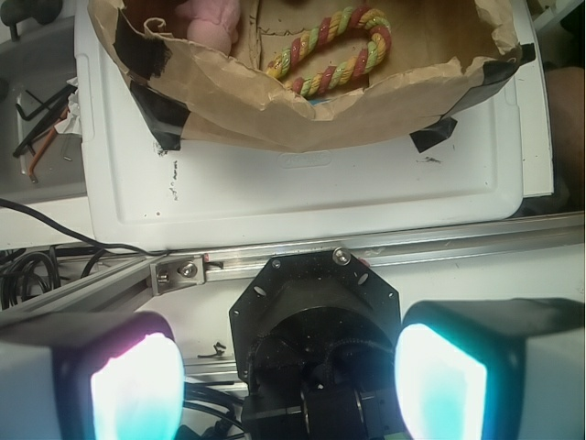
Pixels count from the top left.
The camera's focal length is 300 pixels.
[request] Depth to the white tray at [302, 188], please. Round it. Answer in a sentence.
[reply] The distance from the camera to the white tray at [302, 188] is 28 centimetres.
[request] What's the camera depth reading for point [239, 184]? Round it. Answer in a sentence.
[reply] In this image, the depth of point [239, 184] is roughly 29 centimetres.
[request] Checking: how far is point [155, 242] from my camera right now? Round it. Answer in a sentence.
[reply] The image puts point [155, 242] at a depth of 30 centimetres.
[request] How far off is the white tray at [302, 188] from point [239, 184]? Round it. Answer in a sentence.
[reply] The 3D distance between point [239, 184] and the white tray at [302, 188] comes to 6 centimetres.
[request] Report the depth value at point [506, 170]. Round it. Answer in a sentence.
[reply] From the viewpoint of this photo, point [506, 170] is 28 centimetres away.
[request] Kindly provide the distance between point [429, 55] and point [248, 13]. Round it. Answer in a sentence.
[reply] The segment joining point [429, 55] and point [248, 13] has a length of 17 centimetres.
